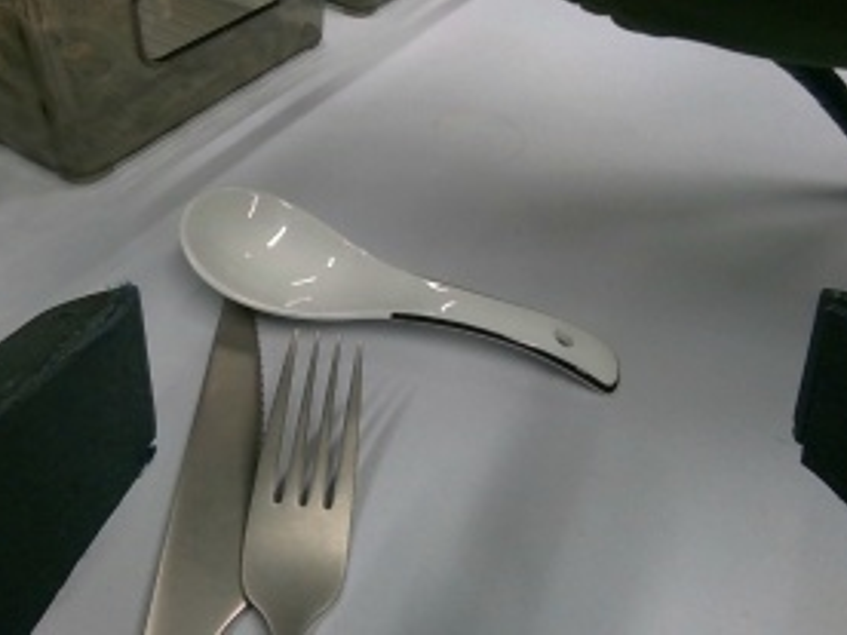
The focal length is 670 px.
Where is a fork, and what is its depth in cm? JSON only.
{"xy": [299, 519], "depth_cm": 15.5}
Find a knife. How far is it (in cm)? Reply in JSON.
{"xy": [201, 599], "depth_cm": 14.1}
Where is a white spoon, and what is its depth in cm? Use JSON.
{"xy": [268, 253], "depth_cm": 20.5}
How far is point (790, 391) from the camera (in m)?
0.21
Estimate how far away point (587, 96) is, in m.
0.32
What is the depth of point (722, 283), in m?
0.24
